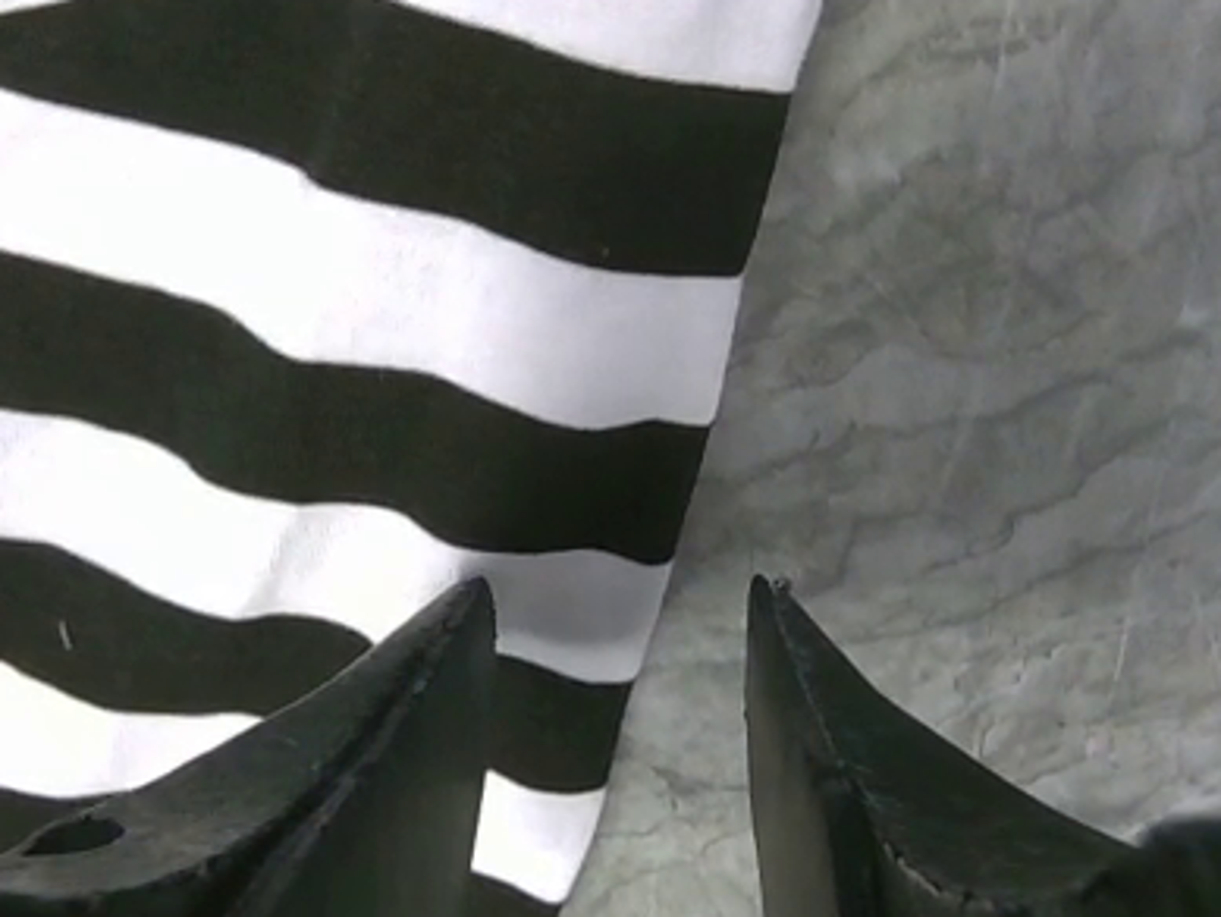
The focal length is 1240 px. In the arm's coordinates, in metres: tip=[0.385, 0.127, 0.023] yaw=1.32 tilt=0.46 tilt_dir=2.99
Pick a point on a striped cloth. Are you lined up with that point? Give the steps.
Striped cloth: at (108, 343)
Going straight down, the gripper lands at: (619, 595)
Offset right in the picture ~ -0.058 m
Offset up in the picture ~ 0.033 m
Picture right, in the arm's axes = (cos(yaw), sin(yaw)) = (cos(1.32), sin(1.32)) = (0.248, 0.969)
Picture up, in the arm's axes = (-sin(yaw), cos(yaw)) = (-0.969, 0.248)
Move = offset right * picture right + offset up * picture up = -0.058 * (0.248, 0.969) + 0.033 * (-0.969, 0.248) = (-0.046, -0.048) m
Goal = tip + move = (0.385, 0.127) + (-0.046, -0.048) = (0.339, 0.079) m
Length of the move = sqrt((-0.046)**2 + (-0.048)**2) = 0.066 m
Lined up (within 0.02 m)? 0.066 >= 0.02, so no
